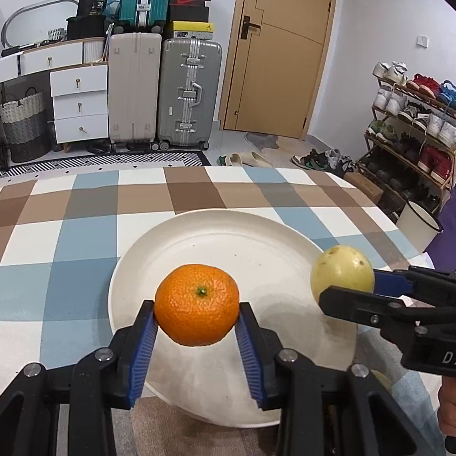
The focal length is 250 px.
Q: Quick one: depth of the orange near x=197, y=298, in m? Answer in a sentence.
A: From the lens, the orange near x=197, y=298 is about 0.102m away.
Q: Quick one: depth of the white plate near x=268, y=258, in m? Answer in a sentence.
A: From the lens, the white plate near x=268, y=258 is about 0.236m away.
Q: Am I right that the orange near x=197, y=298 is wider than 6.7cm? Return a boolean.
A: False
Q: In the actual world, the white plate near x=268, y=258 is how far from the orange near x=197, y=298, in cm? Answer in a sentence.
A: The vector from the white plate near x=268, y=258 to the orange near x=197, y=298 has a length of 15.1cm.
